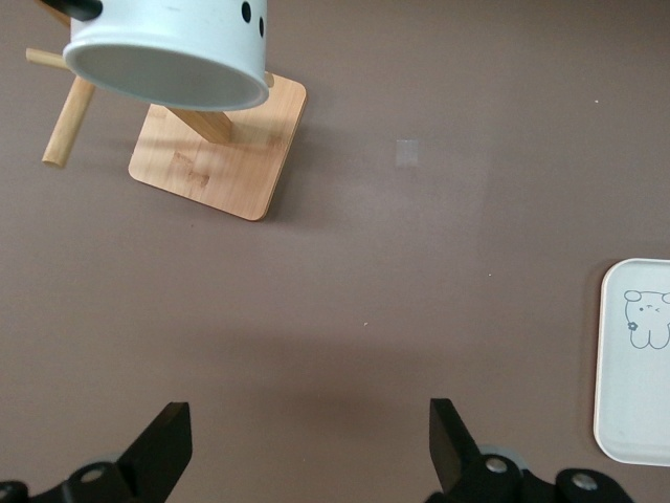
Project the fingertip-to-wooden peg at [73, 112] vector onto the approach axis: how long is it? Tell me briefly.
Estimated 6.4 cm.
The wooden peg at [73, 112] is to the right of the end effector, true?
No
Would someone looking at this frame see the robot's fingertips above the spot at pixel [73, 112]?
No.
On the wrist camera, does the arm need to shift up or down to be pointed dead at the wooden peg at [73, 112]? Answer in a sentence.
I'd say up.
